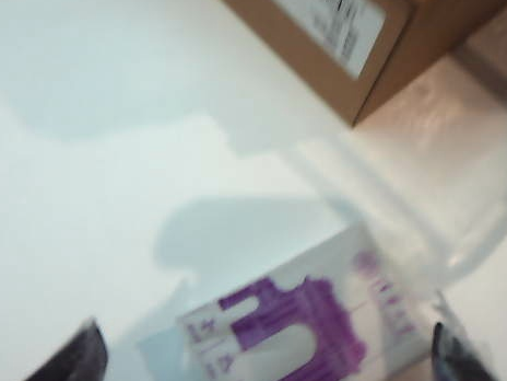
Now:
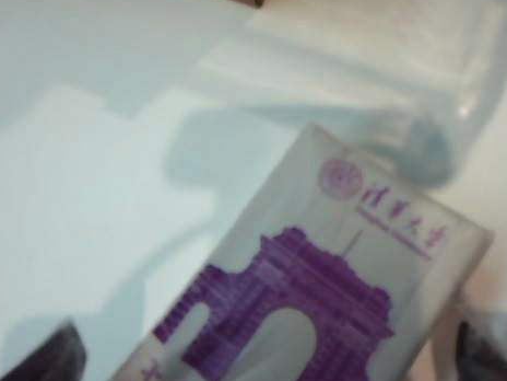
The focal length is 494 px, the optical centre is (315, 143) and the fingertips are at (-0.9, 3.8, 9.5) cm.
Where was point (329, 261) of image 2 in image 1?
[340, 310]
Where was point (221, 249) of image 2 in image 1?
[277, 271]
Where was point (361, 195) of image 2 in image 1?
[374, 281]
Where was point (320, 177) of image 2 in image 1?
[354, 259]
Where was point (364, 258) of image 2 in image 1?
[361, 320]
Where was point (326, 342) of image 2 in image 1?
[319, 357]
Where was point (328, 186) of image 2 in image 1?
[357, 266]
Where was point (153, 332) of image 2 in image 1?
[218, 301]
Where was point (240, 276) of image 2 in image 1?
[284, 293]
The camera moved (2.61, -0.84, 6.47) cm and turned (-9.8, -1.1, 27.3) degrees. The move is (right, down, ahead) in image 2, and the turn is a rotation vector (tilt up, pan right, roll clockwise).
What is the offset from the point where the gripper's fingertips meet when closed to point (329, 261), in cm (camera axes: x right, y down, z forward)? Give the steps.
Same point in image 1: (340, 310)
Lens distortion: small
With the camera's turn undone = (340, 310) rotated by (9.8, 1.1, -27.3) degrees = (400, 193)
Disparity in x = 400 - 329 = 71 px
Pixels from centre = 400 - 315 = 85 px
Depth = (focal length * move right - pixels from centre * move ahead) / disparity = (494 * 2.61 - 85 * 6.47) / 71 = (1289.34 - 549.95) / 71 = 739.39 / 71 = 10.4 cm
Right of the camera = (x - centre x) * depth / focal length = (329 - 315) * 10.4 / 494 = 0.3 cm
Down from the camera = (y - centre y) * depth / focal length = (261 - 143) * 10.4 / 494 = 2.5 cm
From the fingertips = (right, down, depth) - fingertips = (0.3, 2.5, 10.4) - (-0.9, 3.8, 9.5) = (1.2, -1.3, 0.9) cm
Between the fingers? maybe
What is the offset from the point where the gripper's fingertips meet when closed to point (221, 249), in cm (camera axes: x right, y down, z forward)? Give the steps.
Same point in image 1: (277, 271)
Lens distortion: small
With the camera's turn undone = (277, 271) rotated by (9.8, 1.1, -27.3) degrees = (329, 188)
Disparity in x = 329 - 221 = 108 px
Pixels from centre = 329 - 315 = 14 px
Depth = (focal length * move right - pixels from centre * move ahead) / disparity = (494 * 2.61 - 14 * 6.47) / 108 = (1289.34 - 90.58) / 108 = 1198.76 / 108 = 11.1 cm
Right of the camera = (x - centre x) * depth / focal length = (221 - 315) * 11.1 / 494 = -2.1 cm
Down from the camera = (y - centre y) * depth / focal length = (249 - 143) * 11.1 / 494 = 2.4 cm
From the fingertips = (right, down, depth) - fingertips = (-2.1, 2.4, 11.1) - (-0.9, 3.8, 9.5) = (-1.2, -1.4, 1.6) cm
Between the fingers? no
